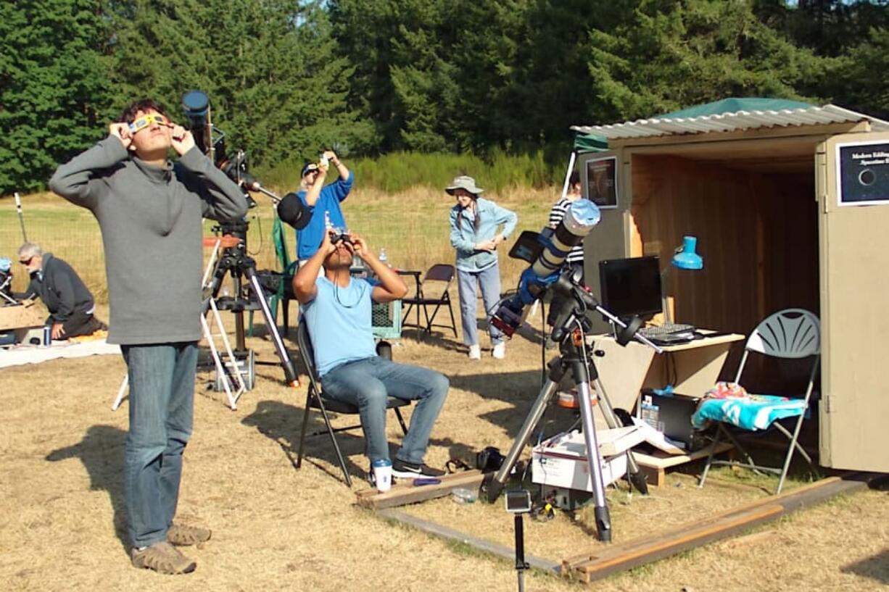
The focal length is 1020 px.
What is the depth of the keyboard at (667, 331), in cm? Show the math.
Edge pixels: (639, 332), (696, 330)
Actual size ≈ 33.0 cm
Size in the image = √((696 − 639)² + (332 − 330)²) = 57 px
Distance from the camera = focal length × actual size ÷ size in the image = 1020 × 33.0 ÷ 57 = 590.5 cm
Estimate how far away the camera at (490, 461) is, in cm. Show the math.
Edge pixels: (475, 458), (504, 458)
Actual size ≈ 16.4 cm
Size in the image = 504 − 475 = 29 px
Distance from the camera = focal length × actual size ÷ size in the image = 1020 × 16.4 ÷ 29 = 576.8 cm
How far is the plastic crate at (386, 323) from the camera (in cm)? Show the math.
Edge pixels: (386, 303), (386, 340)
Actual size ≈ 35.9 cm
Size in the image = 340 − 303 = 37 px
Distance from the camera = focal length × actual size ÷ size in the image = 1020 × 35.9 ÷ 37 = 989.7 cm
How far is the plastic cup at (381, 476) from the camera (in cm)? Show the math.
Edge pixels: (381, 460), (381, 492)
Actual size ≈ 16.5 cm
Size in the image = 492 − 460 = 32 px
Distance from the camera = focal length × actual size ÷ size in the image = 1020 × 16.5 ÷ 32 = 525.9 cm
